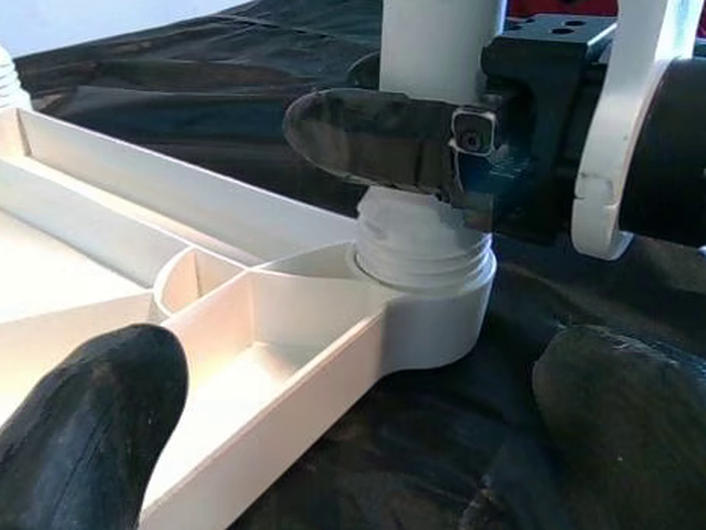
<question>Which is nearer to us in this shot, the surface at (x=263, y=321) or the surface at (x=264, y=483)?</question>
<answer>the surface at (x=264, y=483)</answer>
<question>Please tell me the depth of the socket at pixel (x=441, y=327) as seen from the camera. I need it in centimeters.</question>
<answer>21.0 centimeters</answer>
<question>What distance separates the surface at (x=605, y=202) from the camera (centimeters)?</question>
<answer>15.8 centimeters</answer>
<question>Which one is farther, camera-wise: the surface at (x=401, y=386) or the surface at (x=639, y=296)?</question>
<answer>the surface at (x=639, y=296)</answer>
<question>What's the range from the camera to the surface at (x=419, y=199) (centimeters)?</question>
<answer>19.4 centimeters</answer>
